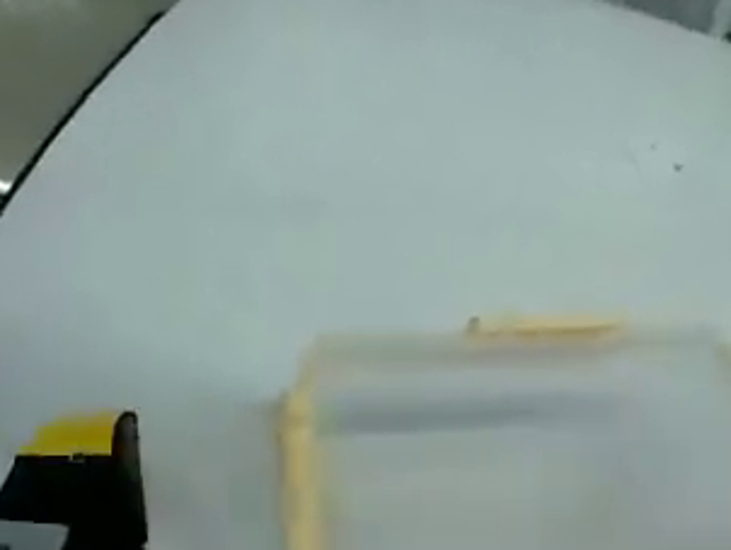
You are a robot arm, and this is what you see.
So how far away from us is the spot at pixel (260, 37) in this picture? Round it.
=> 17 in
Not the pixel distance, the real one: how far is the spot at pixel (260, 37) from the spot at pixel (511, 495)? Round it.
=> 17 in
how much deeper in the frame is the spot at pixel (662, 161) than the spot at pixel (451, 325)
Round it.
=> 6 in
